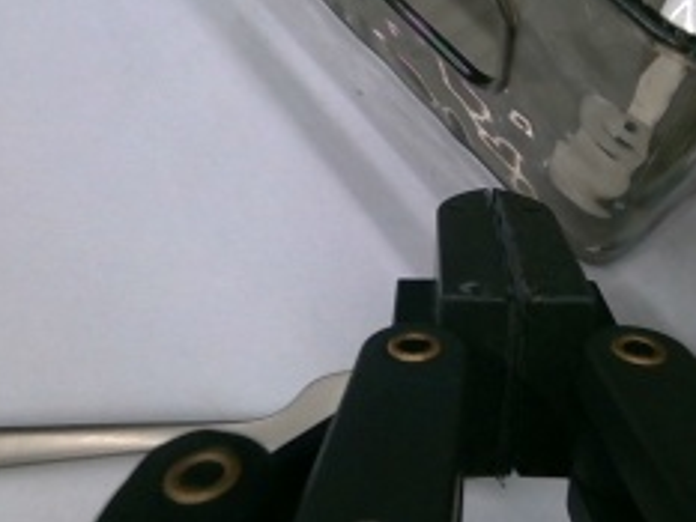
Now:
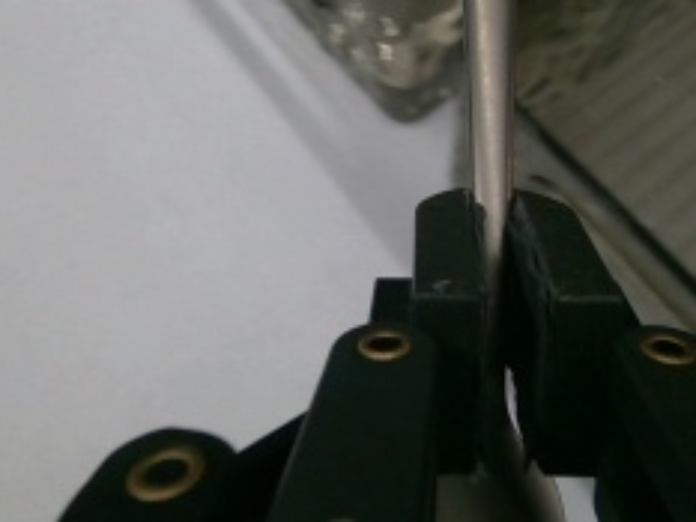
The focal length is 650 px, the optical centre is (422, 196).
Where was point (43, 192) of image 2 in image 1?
[7, 386]
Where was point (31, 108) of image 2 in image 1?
out of view
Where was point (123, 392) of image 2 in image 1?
out of view
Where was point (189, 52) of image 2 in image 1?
[239, 139]
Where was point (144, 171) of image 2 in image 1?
[171, 349]
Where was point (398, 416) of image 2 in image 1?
on the gripper
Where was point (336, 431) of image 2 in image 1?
on the gripper
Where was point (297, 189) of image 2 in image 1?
hidden
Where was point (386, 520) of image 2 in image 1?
on the gripper
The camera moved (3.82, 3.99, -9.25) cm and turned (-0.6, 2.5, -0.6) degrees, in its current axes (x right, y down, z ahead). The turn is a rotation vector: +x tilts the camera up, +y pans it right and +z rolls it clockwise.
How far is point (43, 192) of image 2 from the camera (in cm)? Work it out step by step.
In image 1: (7, 386)
Lens distortion: small
Without the rotation = (7, 386) rotated by (0.6, -2.5, 0.6) degrees = (-35, 380)
Parallax in y = 380 − 192 = 188 px
Pixels from centre = 380 − 196 = 184 px
Depth = (focal length × move down − pixels from centre × move ahead) / parallax = (650 × 3.99 − 184 × (-9.25)) / 188 = (2593.5 − (-1702)) / 188 = 4295.5 / 188 = 22.8 cm
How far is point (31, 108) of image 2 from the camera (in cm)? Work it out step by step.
In image 1: out of view, so can't triangulate
Depth by eye ≈ 24.1 cm
